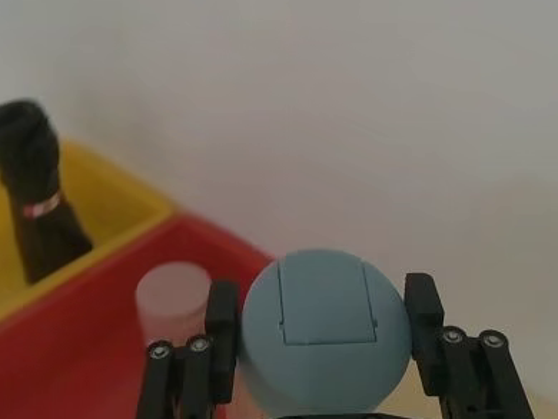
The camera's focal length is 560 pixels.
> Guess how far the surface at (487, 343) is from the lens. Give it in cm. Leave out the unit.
15.0
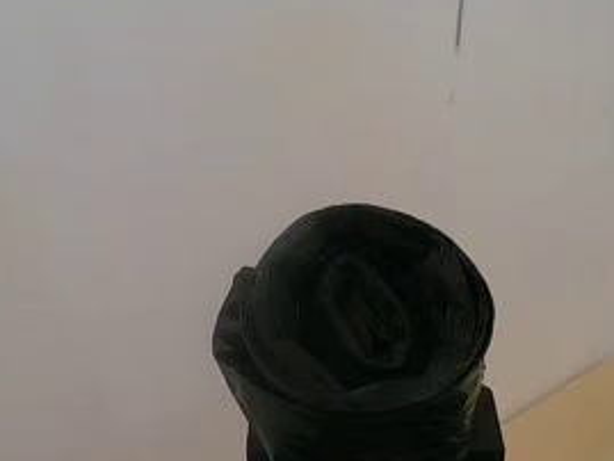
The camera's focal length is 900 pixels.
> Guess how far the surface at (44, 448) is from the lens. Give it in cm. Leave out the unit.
34.1
